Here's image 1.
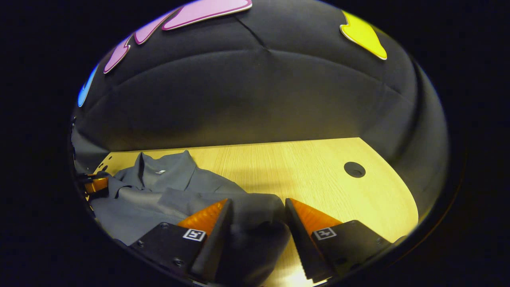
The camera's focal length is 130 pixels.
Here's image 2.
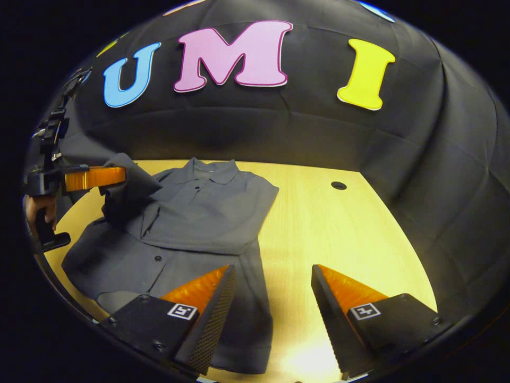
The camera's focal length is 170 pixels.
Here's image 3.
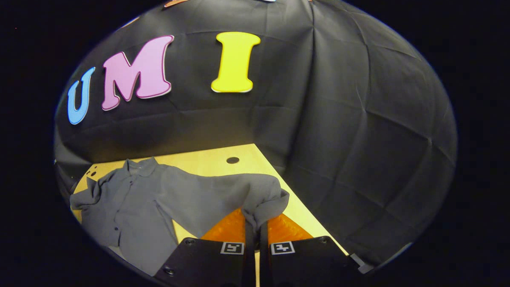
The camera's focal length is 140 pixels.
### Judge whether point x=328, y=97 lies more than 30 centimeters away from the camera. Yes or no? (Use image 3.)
Yes.

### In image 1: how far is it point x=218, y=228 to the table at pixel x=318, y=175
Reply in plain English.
19.7 centimeters

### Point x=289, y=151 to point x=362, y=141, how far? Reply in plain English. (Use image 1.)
The distance is about 26.3 centimeters.

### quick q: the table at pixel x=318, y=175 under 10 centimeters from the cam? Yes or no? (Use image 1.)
No.

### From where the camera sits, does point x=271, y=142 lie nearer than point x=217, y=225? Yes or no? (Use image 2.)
No.

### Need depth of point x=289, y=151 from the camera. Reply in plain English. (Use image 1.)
It's about 27.8 centimeters away.

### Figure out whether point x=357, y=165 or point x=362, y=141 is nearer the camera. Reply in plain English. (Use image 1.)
It's point x=357, y=165.

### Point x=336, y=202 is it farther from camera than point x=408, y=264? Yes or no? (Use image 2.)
Yes.

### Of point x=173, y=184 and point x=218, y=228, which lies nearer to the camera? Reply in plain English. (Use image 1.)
It's point x=218, y=228.

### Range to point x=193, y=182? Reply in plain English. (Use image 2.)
Close to 51.9 centimeters.

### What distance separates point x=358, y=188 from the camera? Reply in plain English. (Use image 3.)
Around 41.8 centimeters.

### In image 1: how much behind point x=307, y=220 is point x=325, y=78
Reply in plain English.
Approximately 9.1 centimeters.

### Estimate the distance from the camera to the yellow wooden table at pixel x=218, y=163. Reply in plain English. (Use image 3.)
I'd say 52.7 centimeters.

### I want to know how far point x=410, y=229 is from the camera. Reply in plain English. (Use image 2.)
Maybe 44.4 centimeters.

